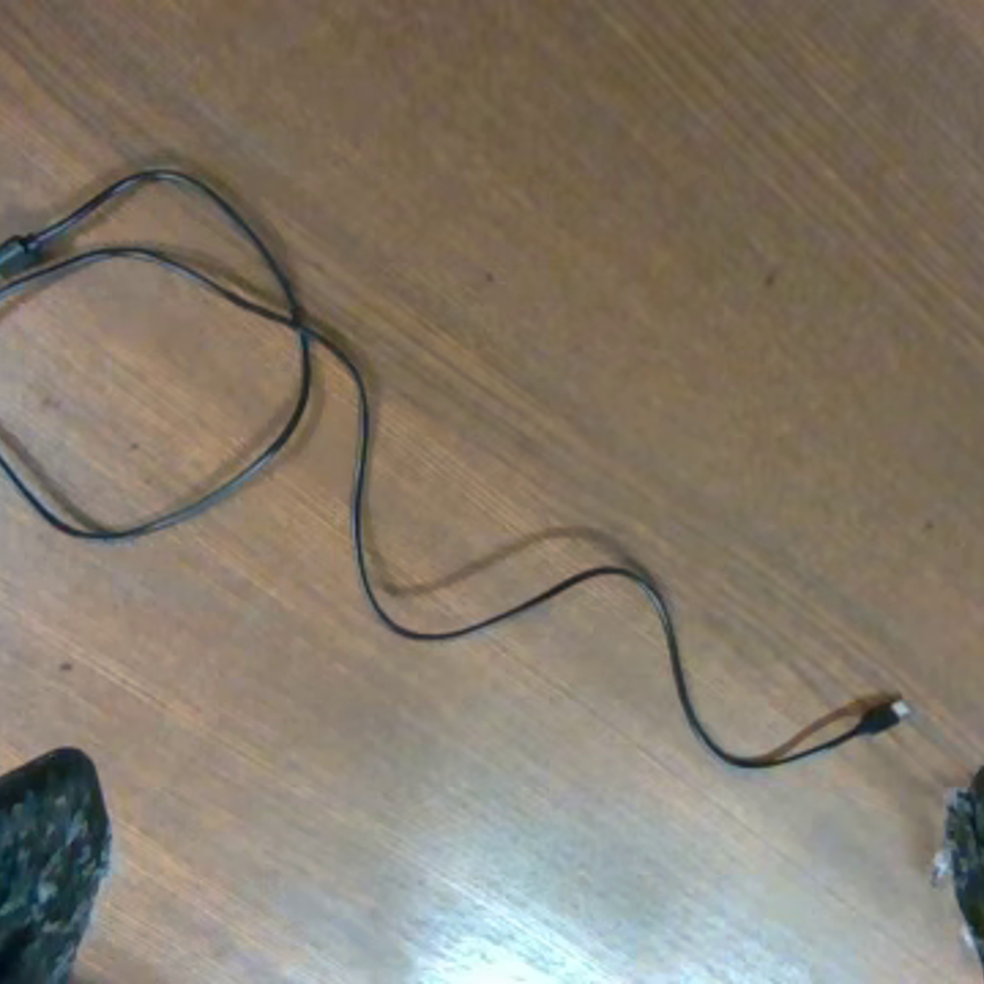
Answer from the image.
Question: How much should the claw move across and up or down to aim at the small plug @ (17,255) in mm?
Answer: Correction is 211 millimeters to the left and 4 millimeters up.

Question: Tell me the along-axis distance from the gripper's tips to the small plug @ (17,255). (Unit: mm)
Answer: About 281 millimeters.

